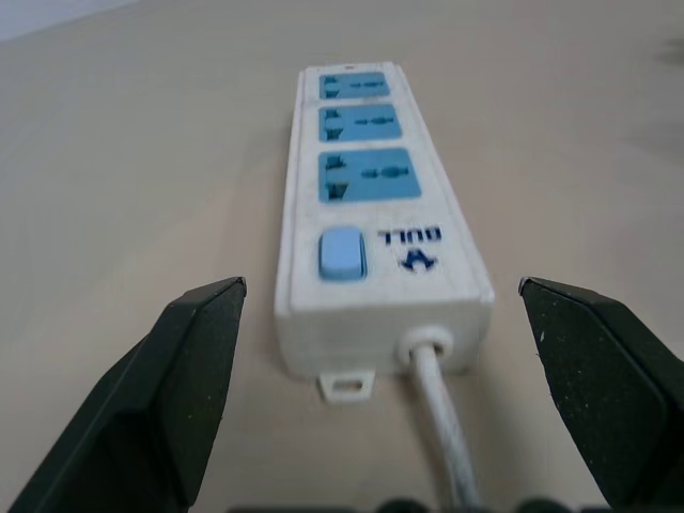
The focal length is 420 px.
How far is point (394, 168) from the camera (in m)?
0.15
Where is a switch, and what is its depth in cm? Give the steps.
Position in the image: (342, 255)
Edges: (319, 254), (364, 254)
Apparent size = 364 - 319 = 45 px
Real size ≈ 1.2 cm
Distance from the camera = focal length × real size / apparent size = 420 × 1.2 / 45 = 11.2 cm
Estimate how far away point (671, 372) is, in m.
0.06
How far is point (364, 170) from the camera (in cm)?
14.9
